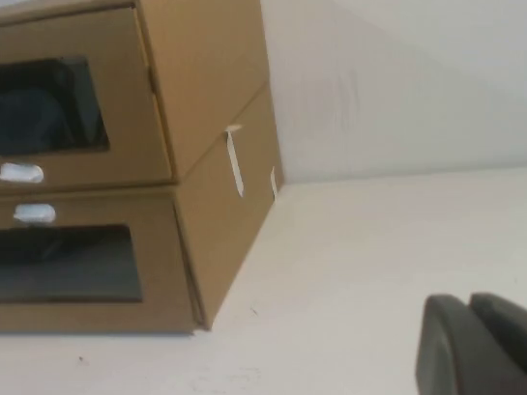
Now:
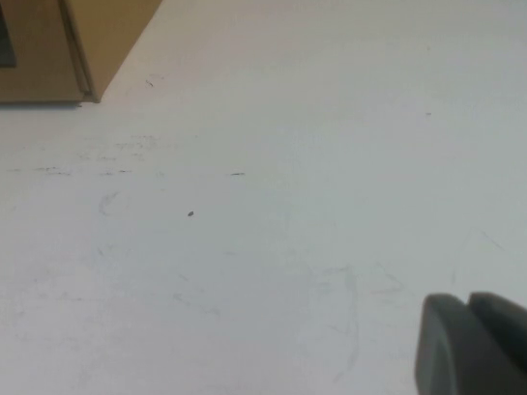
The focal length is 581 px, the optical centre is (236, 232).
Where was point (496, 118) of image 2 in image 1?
out of view
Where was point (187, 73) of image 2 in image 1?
[286, 301]
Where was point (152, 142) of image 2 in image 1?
[257, 375]
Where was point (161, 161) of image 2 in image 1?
out of view
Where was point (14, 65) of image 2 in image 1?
[140, 300]
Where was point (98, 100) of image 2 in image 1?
[208, 329]
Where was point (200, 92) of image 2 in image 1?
[299, 321]
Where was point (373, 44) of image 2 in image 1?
[460, 274]
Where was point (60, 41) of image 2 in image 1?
[181, 282]
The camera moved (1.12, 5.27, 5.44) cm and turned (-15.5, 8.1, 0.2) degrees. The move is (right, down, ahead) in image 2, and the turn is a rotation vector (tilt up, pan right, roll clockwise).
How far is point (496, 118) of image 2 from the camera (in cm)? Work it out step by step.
Match in image 1: out of view, so can't triangulate
Estimated depth: about 41.5 cm
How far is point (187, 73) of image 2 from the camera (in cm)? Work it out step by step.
Match in image 1: (286, 301)
Lens distortion: small
Without the rotation = (286, 301) rotated by (15.5, -8.1, -0.2) degrees = (203, 143)
Disparity in y = 143 - 73 = 70 px
Pixels from centre = 143 - 232 = -89 px
Depth = (focal length * move down - pixels from centre * move ahead) / disparity = (581 * 5.27 - (-89) * 5.44) / 70 = (3061.87 - (-484.16)) / 70 = 3546.03 / 70 = 50.7 cm
